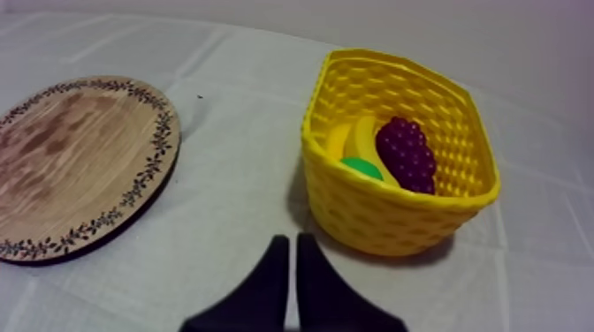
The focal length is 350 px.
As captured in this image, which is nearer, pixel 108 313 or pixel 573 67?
pixel 108 313

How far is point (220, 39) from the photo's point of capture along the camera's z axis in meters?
0.57

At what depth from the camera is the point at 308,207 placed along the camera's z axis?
344 mm

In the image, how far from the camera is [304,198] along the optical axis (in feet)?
1.15

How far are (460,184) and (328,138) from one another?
6.11 inches

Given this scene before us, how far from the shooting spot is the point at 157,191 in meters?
0.32

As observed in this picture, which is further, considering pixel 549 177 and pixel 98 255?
pixel 549 177

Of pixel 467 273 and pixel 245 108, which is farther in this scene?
pixel 245 108

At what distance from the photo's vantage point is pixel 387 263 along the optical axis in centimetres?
31.1

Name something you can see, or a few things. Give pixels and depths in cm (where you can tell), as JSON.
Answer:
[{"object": "banana", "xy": [358, 136], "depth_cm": 37.7}, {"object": "pear", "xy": [361, 169]}]

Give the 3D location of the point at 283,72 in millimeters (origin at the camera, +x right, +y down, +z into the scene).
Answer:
(-36, -146, 518)

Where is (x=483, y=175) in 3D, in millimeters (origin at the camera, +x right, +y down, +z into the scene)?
(168, 8, 295)

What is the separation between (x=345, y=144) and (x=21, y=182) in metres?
0.38

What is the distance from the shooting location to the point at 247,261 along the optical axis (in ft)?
0.95

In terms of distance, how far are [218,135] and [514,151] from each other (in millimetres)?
449

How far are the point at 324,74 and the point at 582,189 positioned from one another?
500 millimetres

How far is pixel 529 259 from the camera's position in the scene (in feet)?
1.10

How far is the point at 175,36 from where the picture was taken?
0.56m
